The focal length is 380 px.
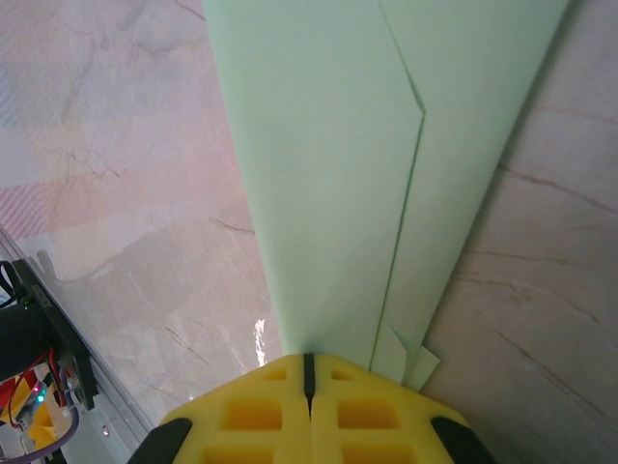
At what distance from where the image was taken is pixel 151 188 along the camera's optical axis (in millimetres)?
133

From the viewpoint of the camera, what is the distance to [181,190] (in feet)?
0.389

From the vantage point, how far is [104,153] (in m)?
0.155

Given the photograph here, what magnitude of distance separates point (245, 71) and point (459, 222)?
5.4cm

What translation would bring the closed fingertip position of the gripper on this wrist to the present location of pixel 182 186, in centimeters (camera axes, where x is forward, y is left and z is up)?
(2.4, 3.9, 5.0)

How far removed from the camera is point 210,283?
0.122 m

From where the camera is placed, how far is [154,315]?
16.8cm

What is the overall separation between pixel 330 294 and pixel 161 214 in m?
0.079

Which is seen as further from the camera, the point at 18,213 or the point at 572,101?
the point at 18,213

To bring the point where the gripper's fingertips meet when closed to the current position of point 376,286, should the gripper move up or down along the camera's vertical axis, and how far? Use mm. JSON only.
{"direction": "up", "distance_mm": 25}

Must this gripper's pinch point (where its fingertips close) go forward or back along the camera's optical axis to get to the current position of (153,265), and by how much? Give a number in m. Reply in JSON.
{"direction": "forward", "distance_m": 0.059}

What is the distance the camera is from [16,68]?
0.686ft

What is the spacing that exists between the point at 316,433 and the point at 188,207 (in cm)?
8.1

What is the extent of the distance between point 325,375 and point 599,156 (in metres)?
0.059

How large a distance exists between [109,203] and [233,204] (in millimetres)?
95

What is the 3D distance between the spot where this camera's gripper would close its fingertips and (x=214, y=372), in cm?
6.1

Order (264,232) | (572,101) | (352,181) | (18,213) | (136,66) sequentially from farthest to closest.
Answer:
(18,213), (136,66), (264,232), (352,181), (572,101)

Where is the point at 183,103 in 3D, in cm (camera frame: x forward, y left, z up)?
(10.3, 3.3, 3.5)

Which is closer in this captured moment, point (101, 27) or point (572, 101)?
point (572, 101)

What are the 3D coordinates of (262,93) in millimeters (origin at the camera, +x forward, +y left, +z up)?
(78, 9, 29)

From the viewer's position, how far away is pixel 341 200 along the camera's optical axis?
0.234 ft

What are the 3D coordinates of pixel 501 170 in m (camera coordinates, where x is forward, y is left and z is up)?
(0.053, -0.028, 0.009)

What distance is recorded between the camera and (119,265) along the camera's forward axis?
18.2 cm

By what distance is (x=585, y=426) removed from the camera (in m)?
0.055

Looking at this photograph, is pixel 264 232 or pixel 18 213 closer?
pixel 264 232

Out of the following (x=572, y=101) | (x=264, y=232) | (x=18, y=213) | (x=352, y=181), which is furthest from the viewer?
(x=18, y=213)

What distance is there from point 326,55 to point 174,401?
0.178 meters
